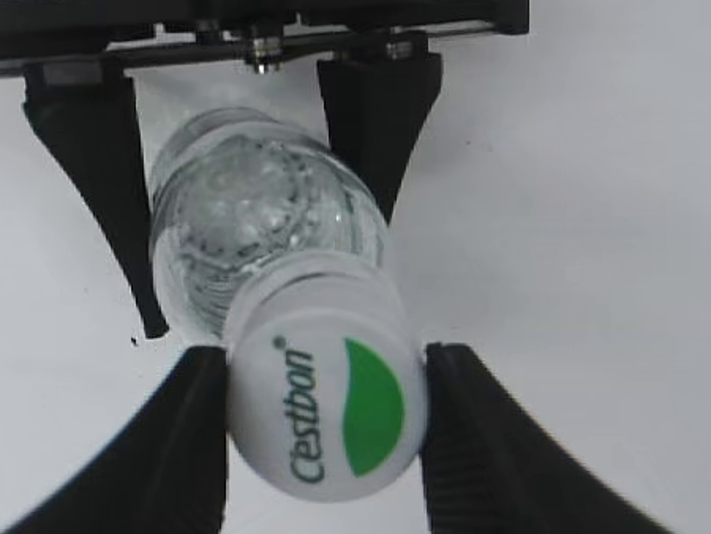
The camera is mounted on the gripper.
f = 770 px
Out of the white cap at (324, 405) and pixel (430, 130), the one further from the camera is pixel (430, 130).
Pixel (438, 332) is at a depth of 0.302 metres.
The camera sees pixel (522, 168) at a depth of 0.296 metres.
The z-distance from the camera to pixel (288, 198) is 0.172 metres.
